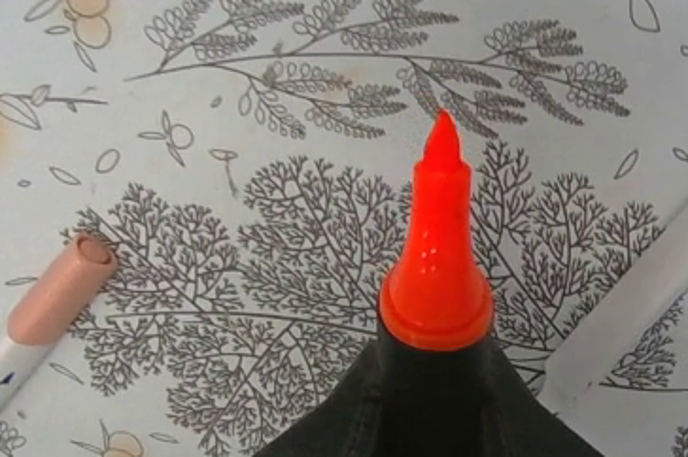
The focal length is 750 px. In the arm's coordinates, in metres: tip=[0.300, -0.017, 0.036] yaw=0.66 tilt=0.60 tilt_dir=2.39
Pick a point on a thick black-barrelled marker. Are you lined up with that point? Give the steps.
Thick black-barrelled marker: at (433, 338)
Where the gripper would land, going straight down: (434, 356)
Offset right in the picture ≈ 0.005 m
Offset up in the picture ≈ 0.021 m
Picture right, in the arm's axes = (cos(yaw), sin(yaw)) = (cos(0.66), sin(0.66)) = (0.790, 0.613)
Picture up, in the arm's axes = (-sin(yaw), cos(yaw)) = (-0.613, 0.790)
Move = offset right * picture right + offset up * picture up = 0.005 * (0.790, 0.613) + 0.021 * (-0.613, 0.790) = (-0.009, 0.020) m
Goal = tip + move = (0.300, -0.017) + (-0.009, 0.020) = (0.291, 0.003) m
Distance to move = sqrt((-0.009)^2 + 0.020^2) = 0.022 m
Lined up (within 0.02 m)? 0.022 >= 0.02, so no
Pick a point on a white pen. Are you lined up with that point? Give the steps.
White pen: at (82, 270)
Where the gripper would land, going straight down: (434, 356)
Offset right in the picture ≈ -0.085 m
Offset up in the picture ≈ 0.009 m
Picture right, in the arm's axes = (cos(yaw), sin(yaw)) = (cos(0.66), sin(0.66)) = (0.790, 0.613)
Picture up, in the arm's axes = (-sin(yaw), cos(yaw)) = (-0.613, 0.790)
Move = offset right * picture right + offset up * picture up = -0.085 * (0.790, 0.613) + 0.009 * (-0.613, 0.790) = (-0.073, -0.045) m
Goal = tip + move = (0.300, -0.017) + (-0.073, -0.045) = (0.227, -0.062) m
Distance to move = sqrt((-0.073)^2 + (-0.045)^2) = 0.086 m
Lined up (within 0.02 m)? 0.086 >= 0.02, so no
